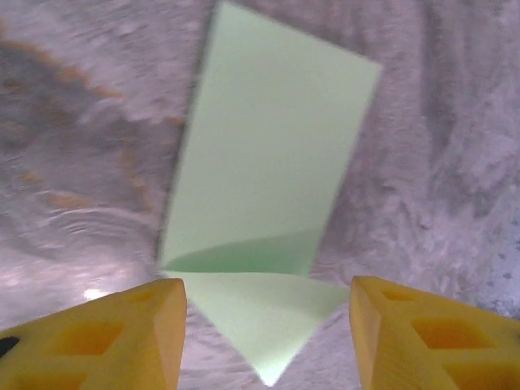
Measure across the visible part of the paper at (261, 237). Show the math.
Actual size ~ 15.4 cm
Edges: (237, 349), (305, 34)
Size in pixels = sqrt((305 - 237)**2 + (349 - 34)**2) = 322 px
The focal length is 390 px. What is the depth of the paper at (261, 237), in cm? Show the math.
Depth = focal length * actual size / size in pixels = 390 * 15.4 / 322 = 18.7 cm
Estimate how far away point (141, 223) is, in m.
0.14
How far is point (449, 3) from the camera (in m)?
0.25
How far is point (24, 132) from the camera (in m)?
0.10
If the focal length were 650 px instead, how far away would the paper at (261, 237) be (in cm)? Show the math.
Depth = focal length * actual size / size in pixels = 650 * 15.4 / 322 = 31.1 cm
